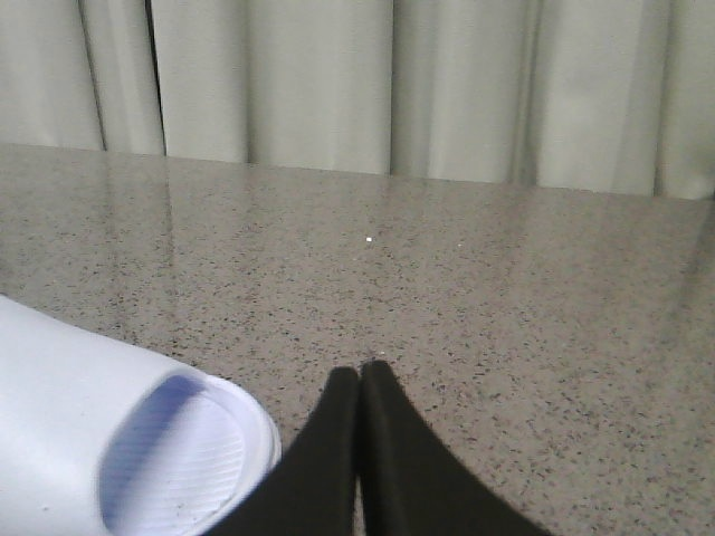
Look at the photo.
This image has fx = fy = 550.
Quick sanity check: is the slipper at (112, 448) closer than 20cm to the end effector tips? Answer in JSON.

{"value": true}

